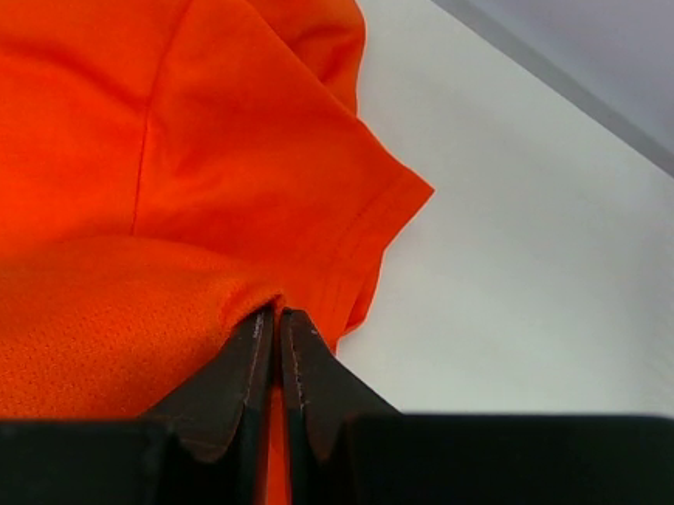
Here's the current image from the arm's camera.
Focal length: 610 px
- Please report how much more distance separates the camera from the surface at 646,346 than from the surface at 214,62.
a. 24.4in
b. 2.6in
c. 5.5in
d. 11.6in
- c.
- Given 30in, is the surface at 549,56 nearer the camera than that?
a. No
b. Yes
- b.
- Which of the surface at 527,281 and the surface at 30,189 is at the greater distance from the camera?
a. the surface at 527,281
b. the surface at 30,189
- a.
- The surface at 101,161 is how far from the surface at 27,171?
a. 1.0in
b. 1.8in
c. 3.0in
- a.
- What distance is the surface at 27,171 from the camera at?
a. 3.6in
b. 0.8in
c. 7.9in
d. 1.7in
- c.
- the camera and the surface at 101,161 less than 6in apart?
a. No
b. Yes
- a.
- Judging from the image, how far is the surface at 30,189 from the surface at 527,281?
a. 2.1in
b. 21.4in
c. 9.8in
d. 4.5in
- c.
